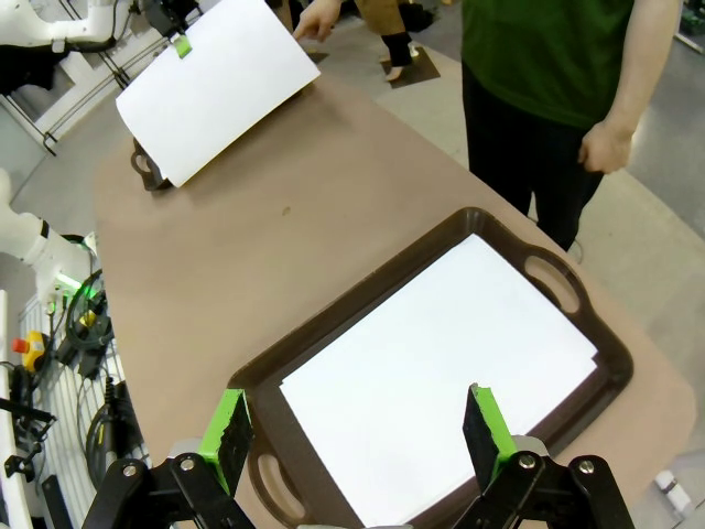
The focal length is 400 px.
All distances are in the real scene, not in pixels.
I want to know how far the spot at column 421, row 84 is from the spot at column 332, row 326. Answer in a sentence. My estimate is 186.5 cm.
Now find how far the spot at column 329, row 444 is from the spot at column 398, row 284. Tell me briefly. 20.1 cm or so.
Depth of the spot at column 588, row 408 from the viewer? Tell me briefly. Depth: 34.2 cm.
